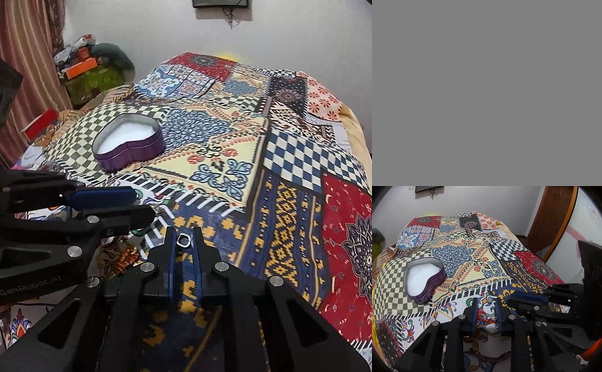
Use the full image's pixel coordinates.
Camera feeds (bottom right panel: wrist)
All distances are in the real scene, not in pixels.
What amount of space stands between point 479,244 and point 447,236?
150 millimetres

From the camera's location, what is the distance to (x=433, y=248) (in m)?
0.22

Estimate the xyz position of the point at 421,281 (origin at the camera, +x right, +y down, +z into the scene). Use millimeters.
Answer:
(-130, 7, 139)

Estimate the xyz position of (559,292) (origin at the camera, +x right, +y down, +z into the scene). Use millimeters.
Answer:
(111, 22, 101)

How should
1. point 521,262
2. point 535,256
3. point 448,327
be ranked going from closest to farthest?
point 448,327
point 521,262
point 535,256

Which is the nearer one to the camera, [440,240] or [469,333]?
[469,333]

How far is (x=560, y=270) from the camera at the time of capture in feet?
2.72

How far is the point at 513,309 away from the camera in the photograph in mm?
123

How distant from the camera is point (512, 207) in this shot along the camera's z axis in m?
1.21

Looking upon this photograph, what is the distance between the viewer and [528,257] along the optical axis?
0.29m

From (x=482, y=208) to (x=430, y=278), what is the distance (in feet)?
4.79

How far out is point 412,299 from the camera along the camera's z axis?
11.5 cm

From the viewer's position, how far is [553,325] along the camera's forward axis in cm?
6.3

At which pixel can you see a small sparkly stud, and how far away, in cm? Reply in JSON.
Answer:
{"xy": [490, 300], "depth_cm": 13.6}

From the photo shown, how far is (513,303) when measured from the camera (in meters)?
0.12

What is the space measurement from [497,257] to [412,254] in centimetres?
24.7

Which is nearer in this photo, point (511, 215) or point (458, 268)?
point (458, 268)

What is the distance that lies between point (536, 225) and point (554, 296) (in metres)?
2.08
